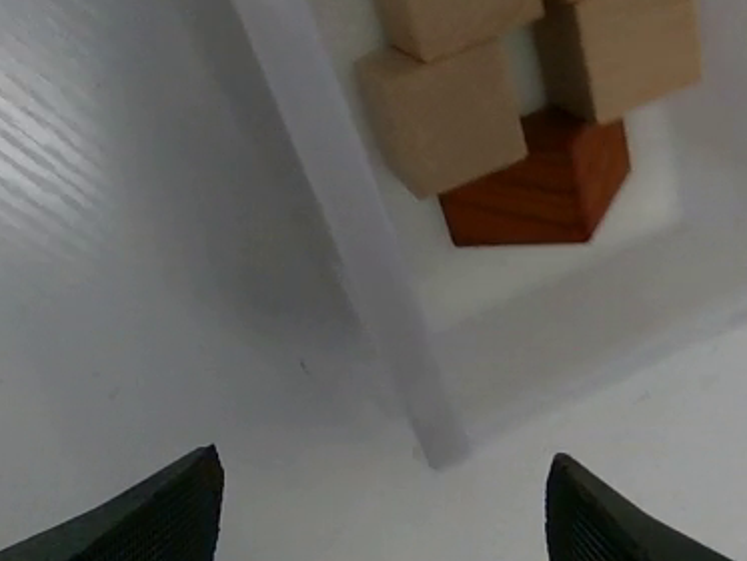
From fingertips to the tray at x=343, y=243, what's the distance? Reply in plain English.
Estimated at 9.3 centimetres.
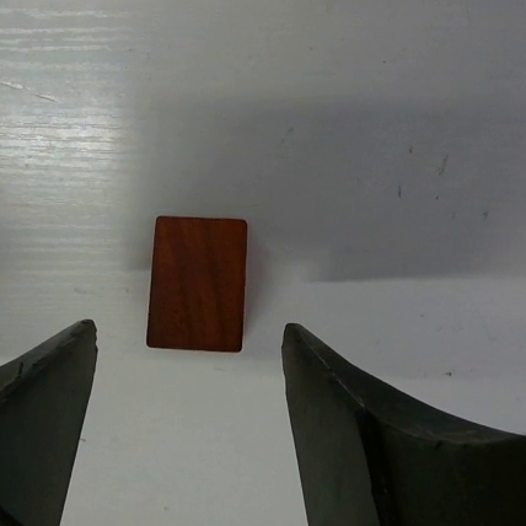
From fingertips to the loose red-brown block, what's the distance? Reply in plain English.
Estimated at 1.7 centimetres.
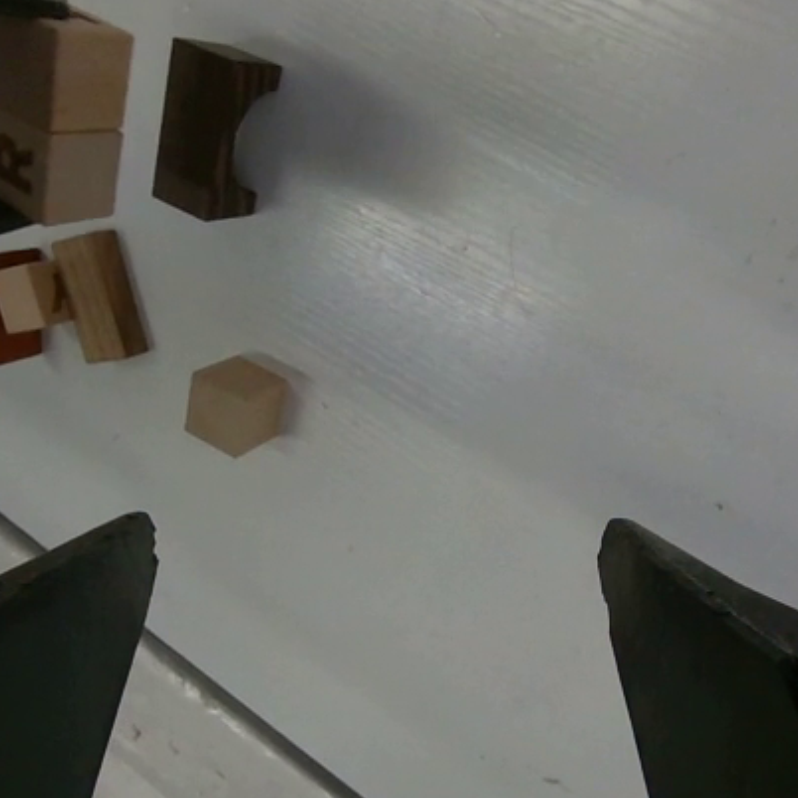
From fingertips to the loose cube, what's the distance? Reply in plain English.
Estimated at 18.7 centimetres.
